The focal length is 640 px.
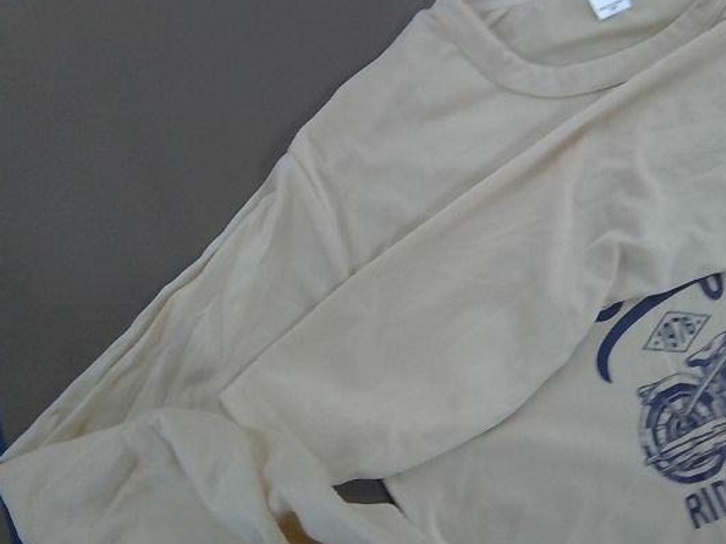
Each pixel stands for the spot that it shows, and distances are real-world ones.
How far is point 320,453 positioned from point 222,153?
17.5 cm

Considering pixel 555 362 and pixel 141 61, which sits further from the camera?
pixel 141 61

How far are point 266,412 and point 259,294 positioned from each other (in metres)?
0.064

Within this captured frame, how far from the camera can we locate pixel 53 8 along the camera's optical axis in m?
0.377

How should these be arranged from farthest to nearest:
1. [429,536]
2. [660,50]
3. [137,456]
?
[660,50]
[429,536]
[137,456]

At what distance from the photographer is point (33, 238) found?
14.23 inches

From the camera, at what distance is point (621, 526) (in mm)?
330

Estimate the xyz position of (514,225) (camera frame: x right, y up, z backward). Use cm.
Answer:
(8.4, 2.6, -35.3)

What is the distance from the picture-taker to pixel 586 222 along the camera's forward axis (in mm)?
352

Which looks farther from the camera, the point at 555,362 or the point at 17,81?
the point at 17,81

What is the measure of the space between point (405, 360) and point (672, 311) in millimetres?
148

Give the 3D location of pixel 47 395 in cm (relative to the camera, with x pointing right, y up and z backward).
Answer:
(-17.0, -6.7, -35.2)

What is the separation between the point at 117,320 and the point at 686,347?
31.0 centimetres

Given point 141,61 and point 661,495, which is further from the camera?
point 141,61

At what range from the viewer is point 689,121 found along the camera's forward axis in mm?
356

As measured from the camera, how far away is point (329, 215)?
0.357 metres

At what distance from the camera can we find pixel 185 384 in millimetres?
350

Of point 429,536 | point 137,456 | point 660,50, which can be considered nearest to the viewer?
point 137,456

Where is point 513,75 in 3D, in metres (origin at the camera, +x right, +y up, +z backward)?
(0.086, 0.113, -0.362)

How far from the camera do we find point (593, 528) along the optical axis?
330mm

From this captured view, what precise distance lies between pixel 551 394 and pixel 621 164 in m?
0.135

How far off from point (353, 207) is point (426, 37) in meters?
0.108

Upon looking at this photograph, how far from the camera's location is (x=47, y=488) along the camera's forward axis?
318 millimetres
